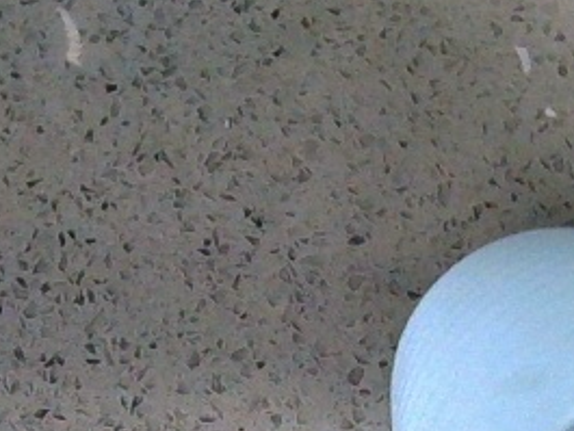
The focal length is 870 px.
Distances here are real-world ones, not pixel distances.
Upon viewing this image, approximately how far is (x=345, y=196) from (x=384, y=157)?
0.012 m

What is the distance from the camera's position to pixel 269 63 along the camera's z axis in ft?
0.603

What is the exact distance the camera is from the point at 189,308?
0.565ft

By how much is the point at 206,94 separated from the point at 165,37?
1.5 centimetres

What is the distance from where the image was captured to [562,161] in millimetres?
180

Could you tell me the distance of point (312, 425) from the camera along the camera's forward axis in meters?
0.167

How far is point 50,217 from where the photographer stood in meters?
0.176

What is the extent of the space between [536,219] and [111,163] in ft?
0.286

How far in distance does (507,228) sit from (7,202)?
10.1 cm

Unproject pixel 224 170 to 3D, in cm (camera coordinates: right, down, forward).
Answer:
(-1.3, -0.9, 17.9)

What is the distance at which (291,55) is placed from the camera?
7.26 inches

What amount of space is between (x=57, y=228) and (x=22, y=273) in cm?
1.1

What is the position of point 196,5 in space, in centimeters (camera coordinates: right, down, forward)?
(-1.9, -4.3, 18.7)

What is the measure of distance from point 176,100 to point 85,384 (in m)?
0.060

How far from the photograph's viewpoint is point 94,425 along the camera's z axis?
167mm

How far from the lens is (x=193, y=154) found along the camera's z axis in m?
0.179

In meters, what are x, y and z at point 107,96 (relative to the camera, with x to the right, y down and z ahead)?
(-0.036, -0.024, 0.182)

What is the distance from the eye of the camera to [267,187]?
0.178 metres
